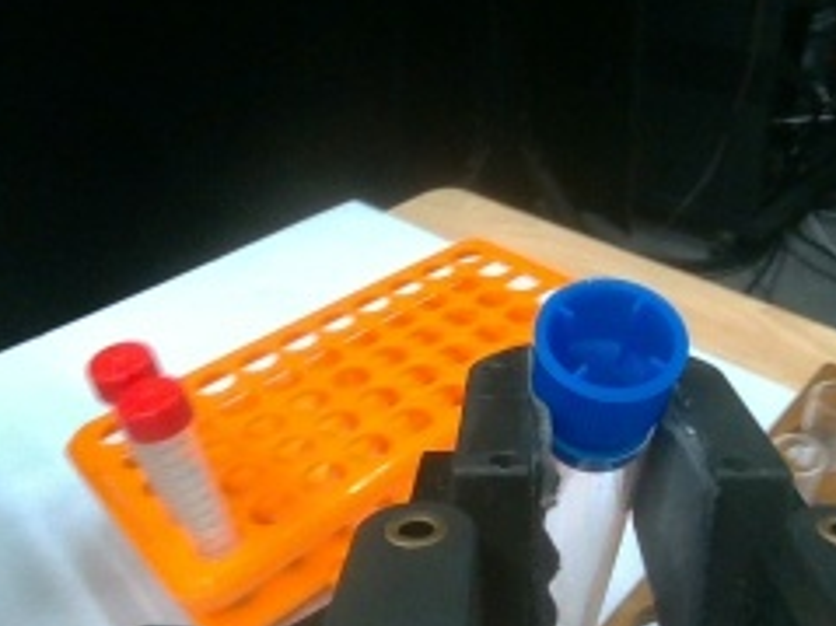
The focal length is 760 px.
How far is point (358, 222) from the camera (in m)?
0.583
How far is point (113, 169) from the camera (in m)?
0.957
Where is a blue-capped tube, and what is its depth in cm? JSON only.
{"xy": [610, 330], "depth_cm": 7.5}
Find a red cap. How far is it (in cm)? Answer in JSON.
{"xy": [155, 417], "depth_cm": 22.2}
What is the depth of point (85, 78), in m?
0.897
